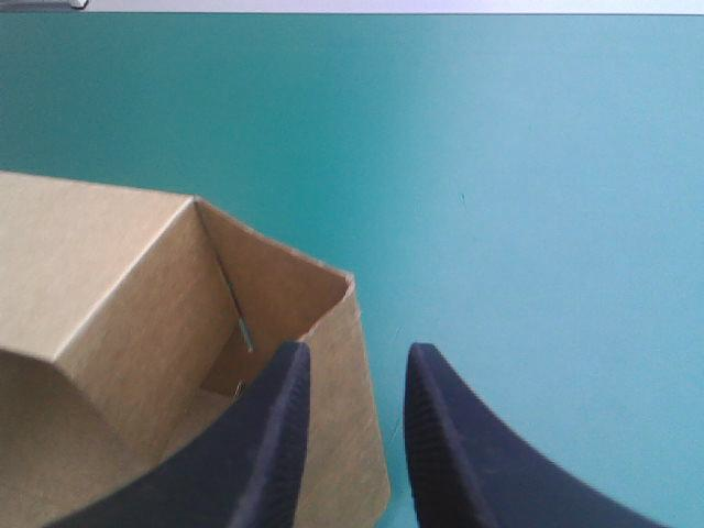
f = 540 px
Input: Work out which of the spot at <231, 190> and the spot at <504, 329> is closer to the camera.
A) the spot at <504, 329>
B) the spot at <231, 190>
Output: A
Input: If I'm looking through this camera, how far away is the spot at <45, 147>?
A) 110 cm
B) 57 cm
Output: B
Input: How far away from the viewer does the spot at <560, 446> sit?
A) 35 cm
B) 17 cm
C) 8 cm
Output: A
Input: Estimate the camera's range to the spot at <381, 343>.
A) 71 cm
B) 124 cm
C) 216 cm
D) 40 cm
Output: D
Input: What's the distance from my viewpoint to the spot at <482, 171>?
A) 22 cm
B) 46 cm
C) 10 cm
D) 99 cm
Output: B
